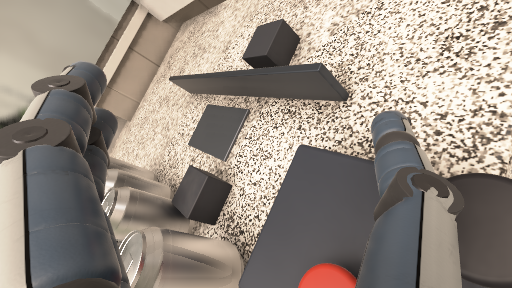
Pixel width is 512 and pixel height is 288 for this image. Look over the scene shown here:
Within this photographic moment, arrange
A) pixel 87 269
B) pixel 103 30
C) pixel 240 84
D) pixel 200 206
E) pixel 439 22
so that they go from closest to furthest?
pixel 87 269, pixel 439 22, pixel 200 206, pixel 240 84, pixel 103 30

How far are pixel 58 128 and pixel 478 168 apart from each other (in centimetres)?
23.4

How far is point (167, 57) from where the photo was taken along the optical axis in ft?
2.91

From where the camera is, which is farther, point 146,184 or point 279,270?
point 146,184

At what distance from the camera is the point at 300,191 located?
211mm

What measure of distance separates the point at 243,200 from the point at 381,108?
0.630ft

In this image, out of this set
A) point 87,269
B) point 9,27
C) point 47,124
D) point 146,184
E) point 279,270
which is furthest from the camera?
point 9,27

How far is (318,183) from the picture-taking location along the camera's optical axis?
20.2 centimetres

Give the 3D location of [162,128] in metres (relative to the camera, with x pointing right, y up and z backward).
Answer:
(-0.237, 0.039, -0.635)

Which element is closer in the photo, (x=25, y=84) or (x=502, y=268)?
(x=502, y=268)

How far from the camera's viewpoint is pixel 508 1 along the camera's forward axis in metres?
0.20

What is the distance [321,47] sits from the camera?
1.110 feet

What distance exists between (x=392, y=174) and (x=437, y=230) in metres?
0.03

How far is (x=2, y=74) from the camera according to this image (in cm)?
66.3

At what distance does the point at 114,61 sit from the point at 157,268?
2.621 ft

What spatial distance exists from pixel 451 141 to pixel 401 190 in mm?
153

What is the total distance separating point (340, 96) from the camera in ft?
0.87

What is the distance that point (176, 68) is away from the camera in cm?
75.9

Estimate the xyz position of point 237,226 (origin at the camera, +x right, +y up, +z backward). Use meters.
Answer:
(-0.023, -0.103, -0.312)

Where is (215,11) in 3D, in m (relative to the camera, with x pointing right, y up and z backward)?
(-0.116, 0.380, -0.720)

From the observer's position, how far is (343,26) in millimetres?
325

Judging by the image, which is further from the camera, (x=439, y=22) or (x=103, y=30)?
(x=103, y=30)

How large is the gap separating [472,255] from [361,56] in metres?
0.23
